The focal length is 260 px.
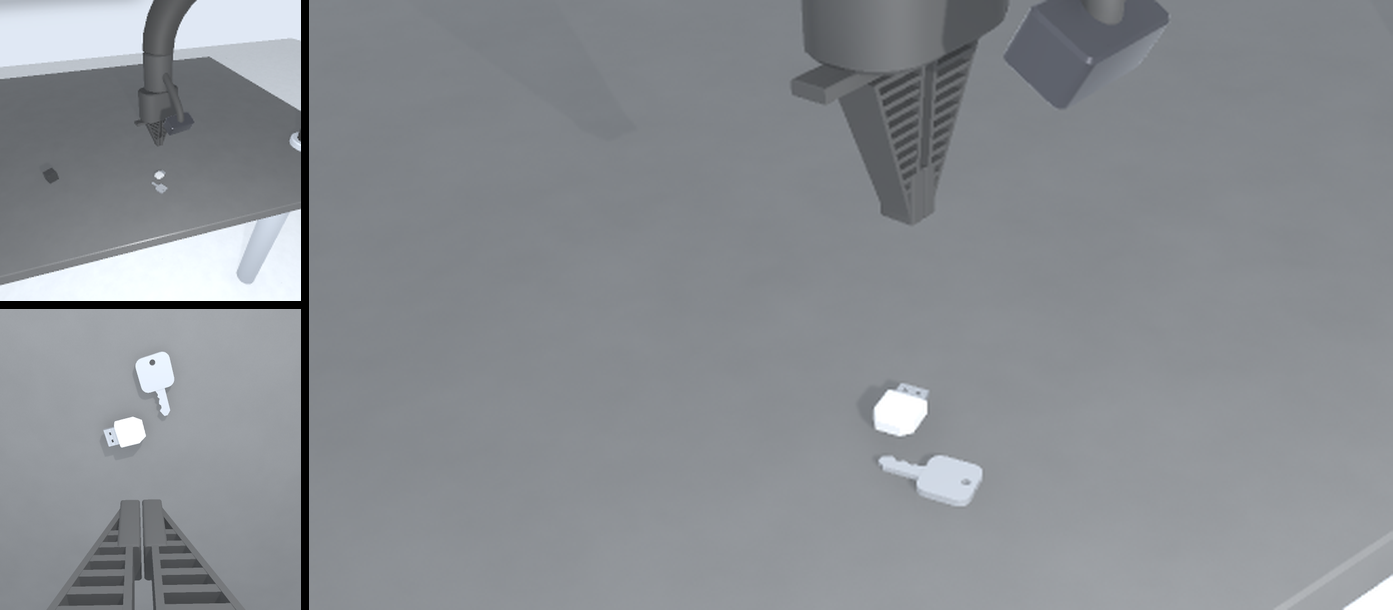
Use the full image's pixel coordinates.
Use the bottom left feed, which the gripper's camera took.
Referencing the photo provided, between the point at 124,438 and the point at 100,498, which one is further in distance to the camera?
the point at 100,498

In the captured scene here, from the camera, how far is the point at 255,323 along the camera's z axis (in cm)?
17.6

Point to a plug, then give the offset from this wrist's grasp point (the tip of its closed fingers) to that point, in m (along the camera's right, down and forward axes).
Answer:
(125, 432), offset (-0.015, -0.042, 0.096)

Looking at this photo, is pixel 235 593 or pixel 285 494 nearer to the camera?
pixel 285 494

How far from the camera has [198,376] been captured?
188mm

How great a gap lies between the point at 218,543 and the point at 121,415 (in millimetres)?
161

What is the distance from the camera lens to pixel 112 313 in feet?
0.545

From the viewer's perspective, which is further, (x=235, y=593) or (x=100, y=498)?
(x=235, y=593)

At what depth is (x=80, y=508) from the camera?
235 millimetres

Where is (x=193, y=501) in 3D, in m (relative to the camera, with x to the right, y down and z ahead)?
(0.038, 0.038, 0.239)

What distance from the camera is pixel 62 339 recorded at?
171 mm

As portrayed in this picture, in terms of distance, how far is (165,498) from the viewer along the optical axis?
9.28 inches

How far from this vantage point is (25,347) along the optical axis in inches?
6.74

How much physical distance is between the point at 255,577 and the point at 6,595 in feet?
0.904

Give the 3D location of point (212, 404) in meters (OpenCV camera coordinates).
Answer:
(0.046, -0.041, 0.199)

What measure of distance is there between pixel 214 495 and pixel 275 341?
128 mm

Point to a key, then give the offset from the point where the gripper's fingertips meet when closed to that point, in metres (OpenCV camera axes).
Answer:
[156, 377], offset (0.007, -0.078, 0.084)

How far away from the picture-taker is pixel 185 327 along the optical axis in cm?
17.4

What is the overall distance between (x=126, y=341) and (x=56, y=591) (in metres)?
0.265
